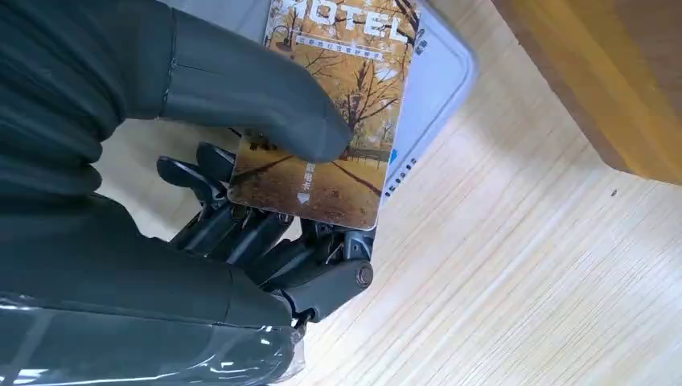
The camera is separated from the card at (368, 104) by 12.3 cm.
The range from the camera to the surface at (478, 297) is 20.8 cm.
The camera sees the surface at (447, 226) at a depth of 19.6 cm.
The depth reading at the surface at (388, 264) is 19.6 cm.
